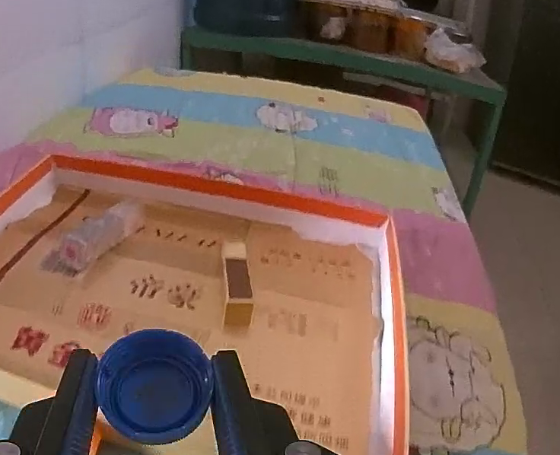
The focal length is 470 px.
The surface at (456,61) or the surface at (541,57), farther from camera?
The surface at (541,57) is further away.
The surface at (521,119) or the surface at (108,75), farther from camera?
The surface at (521,119) is further away.
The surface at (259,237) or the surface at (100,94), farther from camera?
The surface at (100,94) is further away.
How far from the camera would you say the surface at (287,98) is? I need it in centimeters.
Around 70.0 centimetres.
